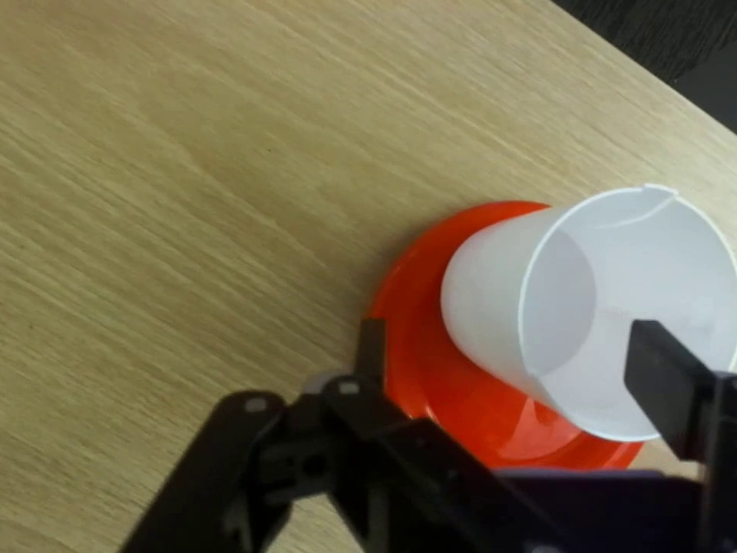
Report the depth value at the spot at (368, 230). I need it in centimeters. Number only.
24.6
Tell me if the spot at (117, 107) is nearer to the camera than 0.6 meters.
yes
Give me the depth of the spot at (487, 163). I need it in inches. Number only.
10.1
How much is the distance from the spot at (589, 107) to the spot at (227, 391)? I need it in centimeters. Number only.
21.0
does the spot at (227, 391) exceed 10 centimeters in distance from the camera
yes
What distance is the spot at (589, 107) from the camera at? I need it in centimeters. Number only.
26.4
